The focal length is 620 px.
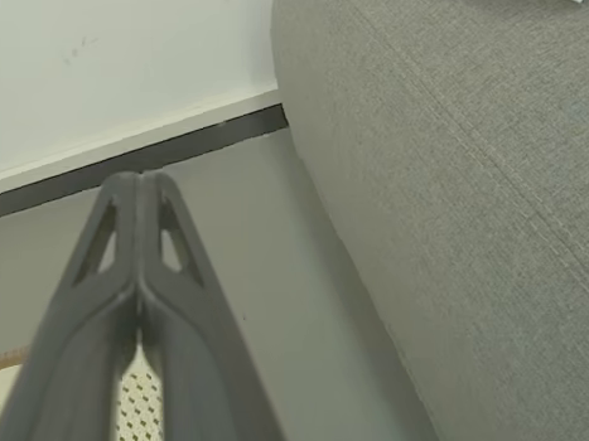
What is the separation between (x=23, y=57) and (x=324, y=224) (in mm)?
392

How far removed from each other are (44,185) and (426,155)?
59.2cm

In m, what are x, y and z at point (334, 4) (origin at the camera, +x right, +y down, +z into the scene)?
(0.028, -0.151, 0.431)

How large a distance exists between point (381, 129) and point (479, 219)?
96mm

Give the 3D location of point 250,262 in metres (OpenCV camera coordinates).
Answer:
(-0.048, 0.045, 0.686)

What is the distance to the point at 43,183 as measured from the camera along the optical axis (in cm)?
77.4

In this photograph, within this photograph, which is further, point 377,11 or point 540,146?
point 377,11

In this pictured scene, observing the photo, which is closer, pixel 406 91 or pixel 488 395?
pixel 488 395

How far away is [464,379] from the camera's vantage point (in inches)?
12.70

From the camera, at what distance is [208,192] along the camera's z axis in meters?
0.763

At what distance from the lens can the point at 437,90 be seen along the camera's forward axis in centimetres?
33.7

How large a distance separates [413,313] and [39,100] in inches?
20.89

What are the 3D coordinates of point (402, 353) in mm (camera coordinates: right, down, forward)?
(69, 85, 430)

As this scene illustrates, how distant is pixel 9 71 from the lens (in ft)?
2.171

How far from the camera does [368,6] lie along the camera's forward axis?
399mm

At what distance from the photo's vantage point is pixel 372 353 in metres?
0.594

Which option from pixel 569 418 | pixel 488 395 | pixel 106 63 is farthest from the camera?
pixel 106 63

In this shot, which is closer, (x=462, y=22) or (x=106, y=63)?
(x=462, y=22)

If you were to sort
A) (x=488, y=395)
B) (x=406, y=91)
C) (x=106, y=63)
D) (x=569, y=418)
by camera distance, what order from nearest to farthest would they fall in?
1. (x=569, y=418)
2. (x=488, y=395)
3. (x=406, y=91)
4. (x=106, y=63)

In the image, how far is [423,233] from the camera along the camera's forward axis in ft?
1.121

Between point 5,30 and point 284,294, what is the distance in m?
0.421

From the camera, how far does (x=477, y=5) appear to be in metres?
0.348

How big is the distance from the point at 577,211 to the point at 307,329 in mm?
384
